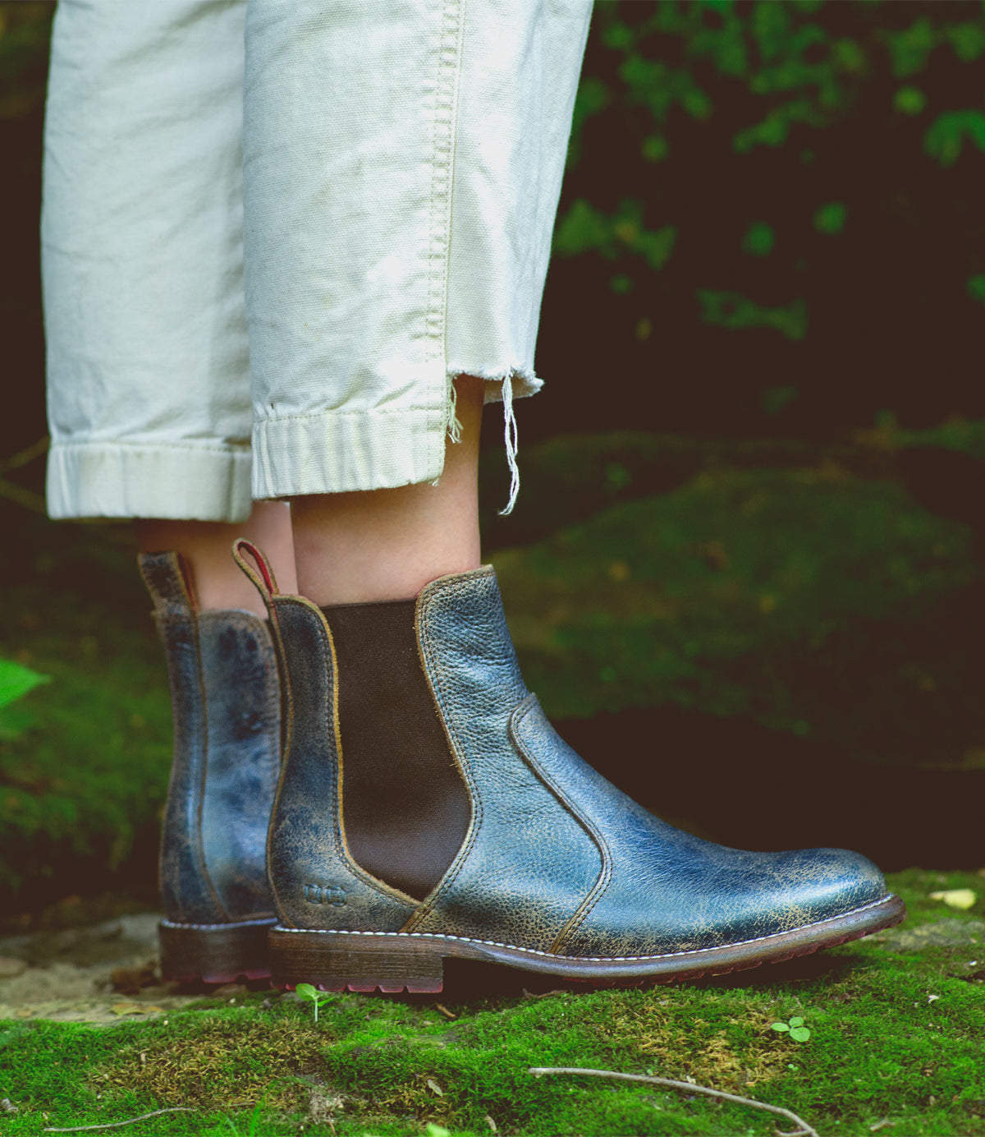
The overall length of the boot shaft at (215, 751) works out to 18.1cm.
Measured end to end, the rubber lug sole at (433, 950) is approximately 26.8cm.
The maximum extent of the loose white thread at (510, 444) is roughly 5.7cm.
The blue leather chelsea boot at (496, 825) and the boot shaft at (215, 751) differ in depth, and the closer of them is the blue leather chelsea boot.
